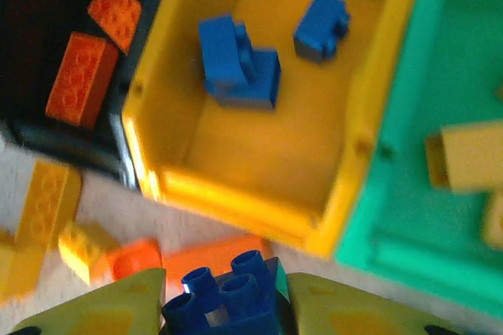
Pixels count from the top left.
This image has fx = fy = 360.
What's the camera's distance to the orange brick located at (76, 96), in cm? 26.1 cm
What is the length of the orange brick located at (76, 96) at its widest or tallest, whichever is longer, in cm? 6.6 cm
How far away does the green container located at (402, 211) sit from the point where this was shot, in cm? 21.3 cm
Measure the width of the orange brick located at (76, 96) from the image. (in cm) 3.8 cm
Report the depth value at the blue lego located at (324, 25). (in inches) 8.2 in
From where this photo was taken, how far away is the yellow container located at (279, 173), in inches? 9.2 in
